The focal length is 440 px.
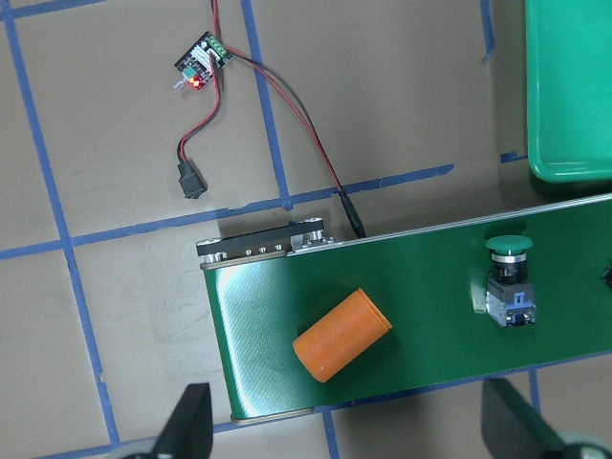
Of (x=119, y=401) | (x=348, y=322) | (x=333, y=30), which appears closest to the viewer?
(x=348, y=322)

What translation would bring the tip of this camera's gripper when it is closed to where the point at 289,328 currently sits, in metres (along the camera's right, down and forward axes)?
(-0.032, 0.036, 0.258)

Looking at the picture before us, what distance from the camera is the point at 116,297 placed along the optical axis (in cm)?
48.6

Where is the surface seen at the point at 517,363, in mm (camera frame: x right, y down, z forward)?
(202, 132, 430)

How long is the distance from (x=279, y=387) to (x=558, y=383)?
0.330m

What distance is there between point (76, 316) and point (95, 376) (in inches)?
2.78

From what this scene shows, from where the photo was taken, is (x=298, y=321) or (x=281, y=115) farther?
(x=281, y=115)

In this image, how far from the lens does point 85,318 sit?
1.599 ft

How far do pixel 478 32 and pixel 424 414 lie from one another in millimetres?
429

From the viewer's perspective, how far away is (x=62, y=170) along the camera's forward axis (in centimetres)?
46.9

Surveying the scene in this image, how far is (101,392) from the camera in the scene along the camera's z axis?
49.7 cm

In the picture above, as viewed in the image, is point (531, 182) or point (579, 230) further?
point (531, 182)

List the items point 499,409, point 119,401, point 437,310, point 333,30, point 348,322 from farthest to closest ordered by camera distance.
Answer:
1. point 119,401
2. point 333,30
3. point 437,310
4. point 348,322
5. point 499,409

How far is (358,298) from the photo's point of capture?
398mm

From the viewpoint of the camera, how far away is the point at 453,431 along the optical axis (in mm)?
515

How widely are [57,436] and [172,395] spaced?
0.140 m

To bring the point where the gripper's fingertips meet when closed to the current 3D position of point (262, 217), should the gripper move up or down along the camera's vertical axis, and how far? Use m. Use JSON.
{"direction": "up", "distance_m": 0.071}

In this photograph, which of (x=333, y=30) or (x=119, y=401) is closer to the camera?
(x=333, y=30)

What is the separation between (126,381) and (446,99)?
1.540 ft

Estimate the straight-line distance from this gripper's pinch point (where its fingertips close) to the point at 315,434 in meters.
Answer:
0.394

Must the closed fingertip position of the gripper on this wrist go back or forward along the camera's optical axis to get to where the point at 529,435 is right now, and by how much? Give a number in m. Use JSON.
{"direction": "back", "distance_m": 0.047}

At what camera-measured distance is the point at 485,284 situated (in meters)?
0.421

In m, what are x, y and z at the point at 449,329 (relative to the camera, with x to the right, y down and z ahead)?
(0.134, 0.097, 0.424)

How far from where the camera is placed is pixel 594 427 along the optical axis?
519 millimetres

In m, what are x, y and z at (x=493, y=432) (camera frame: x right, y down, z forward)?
(0.057, 0.063, 0.136)

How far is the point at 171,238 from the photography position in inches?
18.94

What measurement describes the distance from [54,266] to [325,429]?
354 mm
